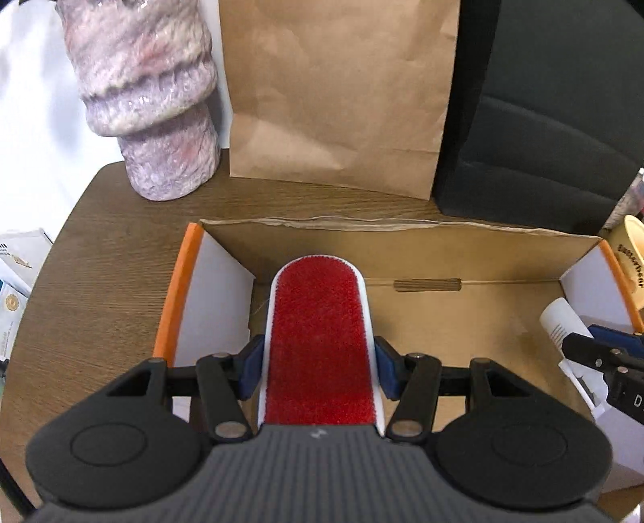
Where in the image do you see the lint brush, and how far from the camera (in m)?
(320, 346), 0.133 m

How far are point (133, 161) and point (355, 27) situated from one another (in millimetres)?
237

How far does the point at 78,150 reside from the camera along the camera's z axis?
0.33 meters

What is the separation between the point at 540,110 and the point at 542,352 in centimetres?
20.6

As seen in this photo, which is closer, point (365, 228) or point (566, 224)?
point (365, 228)

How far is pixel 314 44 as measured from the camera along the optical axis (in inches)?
7.71

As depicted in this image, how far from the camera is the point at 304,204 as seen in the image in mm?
281

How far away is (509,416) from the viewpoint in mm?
56

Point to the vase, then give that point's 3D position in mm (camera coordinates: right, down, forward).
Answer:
(149, 93), at (-134, -137, 178)

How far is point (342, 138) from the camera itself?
256 millimetres

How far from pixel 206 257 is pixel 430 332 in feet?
0.53

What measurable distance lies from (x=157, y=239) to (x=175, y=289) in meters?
0.14

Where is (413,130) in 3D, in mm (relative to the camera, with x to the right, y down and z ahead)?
(83, -123, 239)

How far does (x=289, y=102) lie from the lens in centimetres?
24.2

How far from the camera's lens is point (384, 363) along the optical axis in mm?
115

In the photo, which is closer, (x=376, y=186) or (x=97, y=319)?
(x=97, y=319)

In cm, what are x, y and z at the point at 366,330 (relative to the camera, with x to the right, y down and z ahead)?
(2.2, 3.0, 14.0)

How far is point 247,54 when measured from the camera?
21.4 centimetres
